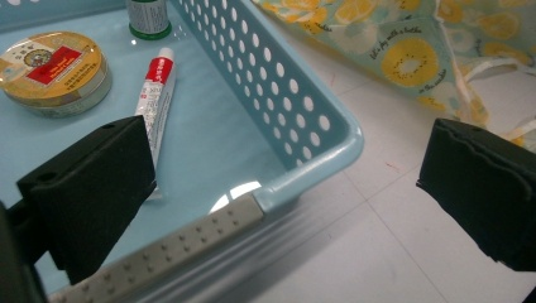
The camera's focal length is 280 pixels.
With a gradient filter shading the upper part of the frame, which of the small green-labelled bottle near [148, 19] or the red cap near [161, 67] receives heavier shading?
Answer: the small green-labelled bottle
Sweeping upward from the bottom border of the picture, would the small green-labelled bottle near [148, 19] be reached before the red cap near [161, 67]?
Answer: no
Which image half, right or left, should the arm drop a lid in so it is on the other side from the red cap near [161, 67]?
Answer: right
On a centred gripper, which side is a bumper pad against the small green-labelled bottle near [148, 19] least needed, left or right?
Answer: right
